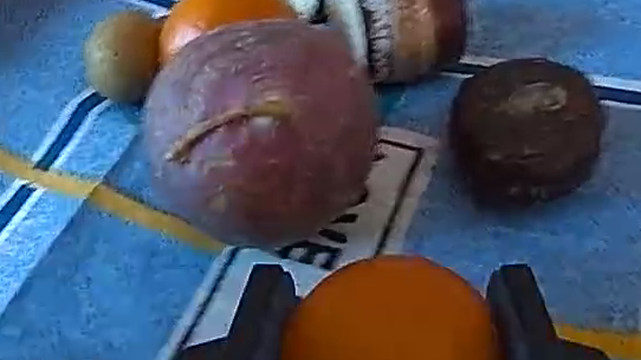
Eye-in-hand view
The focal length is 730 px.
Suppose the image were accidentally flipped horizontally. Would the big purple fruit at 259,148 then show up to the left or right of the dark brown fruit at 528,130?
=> Right
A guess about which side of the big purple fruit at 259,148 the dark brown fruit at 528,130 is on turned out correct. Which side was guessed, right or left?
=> Right
